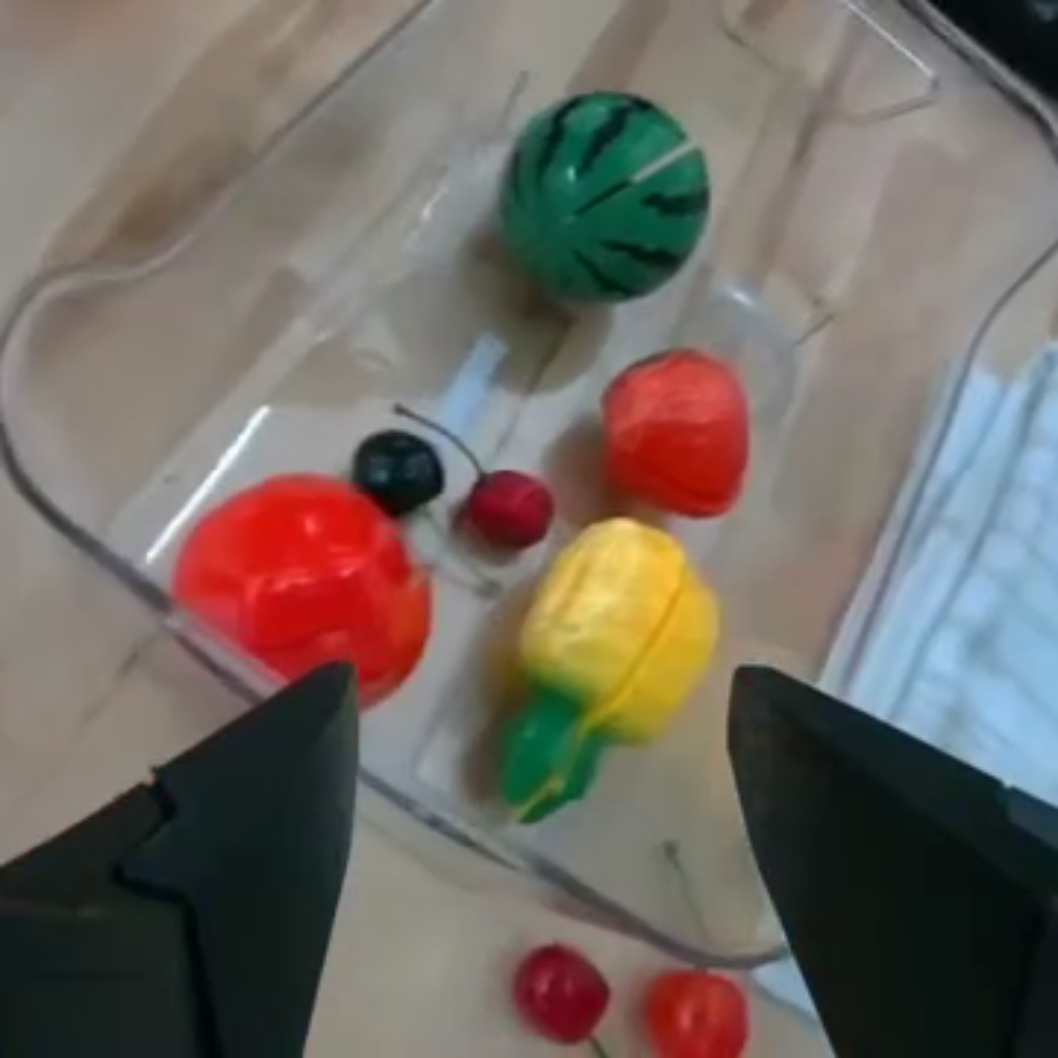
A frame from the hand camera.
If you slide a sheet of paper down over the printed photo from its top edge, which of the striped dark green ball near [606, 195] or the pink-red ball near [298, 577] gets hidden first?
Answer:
The striped dark green ball
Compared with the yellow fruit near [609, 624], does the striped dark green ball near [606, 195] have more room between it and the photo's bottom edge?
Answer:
Yes
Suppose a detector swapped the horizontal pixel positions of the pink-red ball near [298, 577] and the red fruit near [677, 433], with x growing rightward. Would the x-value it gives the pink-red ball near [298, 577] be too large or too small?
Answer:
Too large
